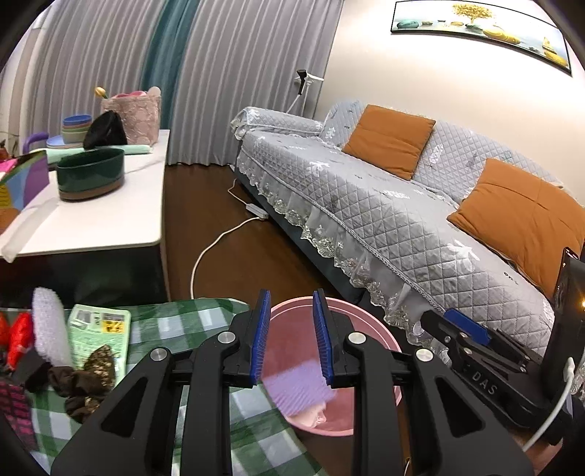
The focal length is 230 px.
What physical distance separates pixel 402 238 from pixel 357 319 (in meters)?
0.256

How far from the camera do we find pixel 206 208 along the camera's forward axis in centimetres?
120.7

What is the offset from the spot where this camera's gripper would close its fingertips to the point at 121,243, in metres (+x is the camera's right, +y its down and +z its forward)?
(-0.186, -0.030, 0.062)

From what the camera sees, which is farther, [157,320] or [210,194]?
[210,194]

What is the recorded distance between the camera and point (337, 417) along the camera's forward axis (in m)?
0.368

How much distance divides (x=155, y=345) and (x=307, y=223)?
0.673m

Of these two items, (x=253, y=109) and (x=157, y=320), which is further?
(x=253, y=109)

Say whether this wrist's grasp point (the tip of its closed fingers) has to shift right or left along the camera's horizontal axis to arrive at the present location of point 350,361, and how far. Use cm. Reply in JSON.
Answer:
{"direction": "right", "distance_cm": 2.0}

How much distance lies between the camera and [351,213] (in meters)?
0.667

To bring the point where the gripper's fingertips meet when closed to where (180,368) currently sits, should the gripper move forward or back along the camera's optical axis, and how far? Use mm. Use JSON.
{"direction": "back", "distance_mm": 67}

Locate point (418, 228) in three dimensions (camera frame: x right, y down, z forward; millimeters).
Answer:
(305, -25, 489)

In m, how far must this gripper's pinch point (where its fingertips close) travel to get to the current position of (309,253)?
0.756

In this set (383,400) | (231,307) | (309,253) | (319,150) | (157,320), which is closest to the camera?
(383,400)

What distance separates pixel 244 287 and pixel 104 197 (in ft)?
1.868

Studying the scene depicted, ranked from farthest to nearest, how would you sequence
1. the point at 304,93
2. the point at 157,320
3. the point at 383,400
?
1. the point at 304,93
2. the point at 157,320
3. the point at 383,400

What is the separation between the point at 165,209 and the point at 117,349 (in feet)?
3.579

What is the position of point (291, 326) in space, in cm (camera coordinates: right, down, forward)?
(-0.2, 16.1, 39.2)

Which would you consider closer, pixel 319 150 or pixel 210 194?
pixel 319 150

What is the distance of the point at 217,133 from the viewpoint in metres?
1.825

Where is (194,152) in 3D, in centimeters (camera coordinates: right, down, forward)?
(-90.8, -79.9, 182.7)

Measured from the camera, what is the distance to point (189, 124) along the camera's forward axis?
165.7cm

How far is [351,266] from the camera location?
26.57 inches

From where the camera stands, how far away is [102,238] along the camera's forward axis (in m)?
0.187

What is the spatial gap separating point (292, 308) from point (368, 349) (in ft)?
1.047

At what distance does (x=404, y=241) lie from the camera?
51.7 centimetres

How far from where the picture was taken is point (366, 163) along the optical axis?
3.824 ft

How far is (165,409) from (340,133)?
177.5 centimetres
